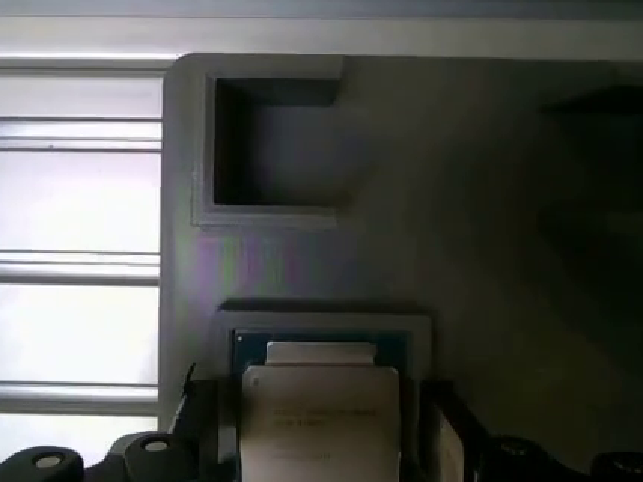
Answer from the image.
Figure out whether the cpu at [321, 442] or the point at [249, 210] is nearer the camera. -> point at [249, 210]
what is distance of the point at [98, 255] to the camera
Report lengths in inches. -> 6.8
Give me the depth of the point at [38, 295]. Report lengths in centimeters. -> 17.3
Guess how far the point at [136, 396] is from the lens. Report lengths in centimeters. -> 17.7
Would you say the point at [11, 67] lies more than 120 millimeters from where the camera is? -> Yes.
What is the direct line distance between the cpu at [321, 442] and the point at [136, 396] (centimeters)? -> 5.8
